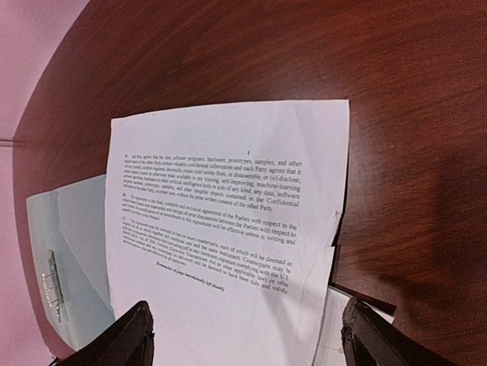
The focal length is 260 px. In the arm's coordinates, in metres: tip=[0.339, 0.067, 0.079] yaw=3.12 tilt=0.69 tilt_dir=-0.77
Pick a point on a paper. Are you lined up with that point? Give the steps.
Paper: pixel (224, 203)
Spot straight below the gripper: (294, 277)
Error right in the image: about -0.048 m
Error up in the image: about 0.040 m
Image right, in the arm's axes = (cos(yaw), sin(yaw)) = (cos(3.12), sin(3.12)) = (-1.000, 0.022)
Image up, in the arm's axes = (-sin(yaw), cos(yaw)) = (-0.022, -1.000)
Move = error right * image right + error up * image up = -0.048 * (-1.000, 0.022) + 0.040 * (-0.022, -1.000) = (0.047, -0.041) m
New position = tip + move = (0.339, 0.067) + (0.047, -0.041) = (0.386, 0.026) m
Length of the move = sqrt(0.047^2 + (-0.041)^2) = 0.062 m
Lined up (within 0.02 m)? 0.062 >= 0.02, so no
